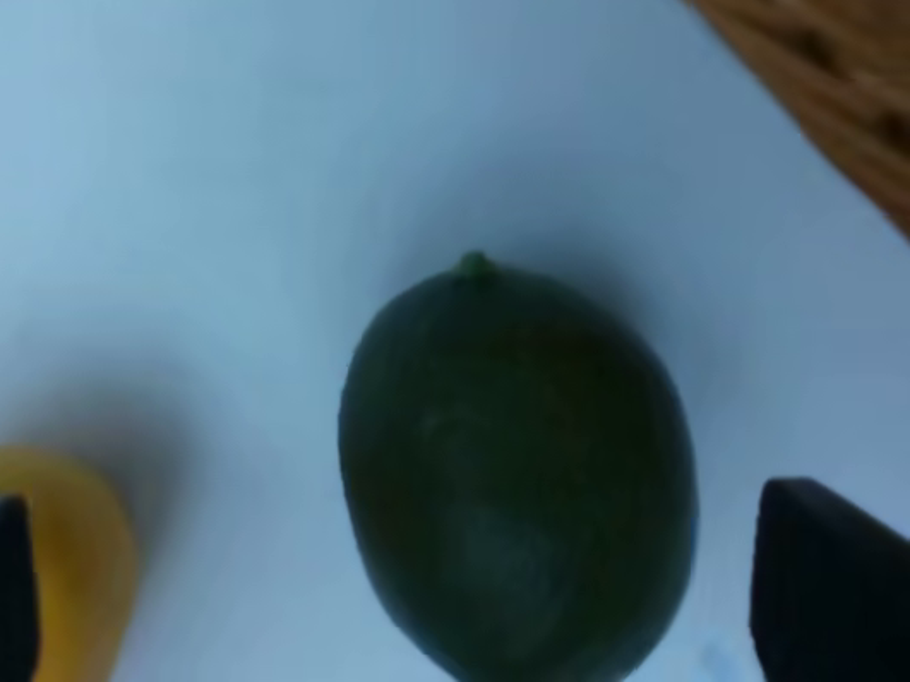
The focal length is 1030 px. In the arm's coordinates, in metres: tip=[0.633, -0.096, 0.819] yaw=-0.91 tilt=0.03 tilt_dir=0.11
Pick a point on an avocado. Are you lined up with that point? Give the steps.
Avocado: pixel (516, 468)
Spot straight below the gripper: (385, 384)
Offset right in the image ≈ 0.019 m
Offset up in the image ≈ -0.007 m
Image right, in the arm's axes = (cos(yaw), sin(yaw)) = (cos(-0.91), sin(-0.91)) = (0.614, -0.790)
Image up, in the arm's axes = (-sin(yaw), cos(yaw)) = (0.790, 0.614)
Move = offset right × image right + offset up × image up = 0.019 × (0.614, -0.790) + (-0.007) × (0.790, 0.614) = (0.006, -0.019) m
Target = tip + move = (0.633, -0.096) + (0.006, -0.019) = (0.639, -0.115) m
Distance to move = √(0.006² + (-0.019)²) = 0.01992 m
Lined up (within 0.02 m)? 0.01992 < 0.02, so yes
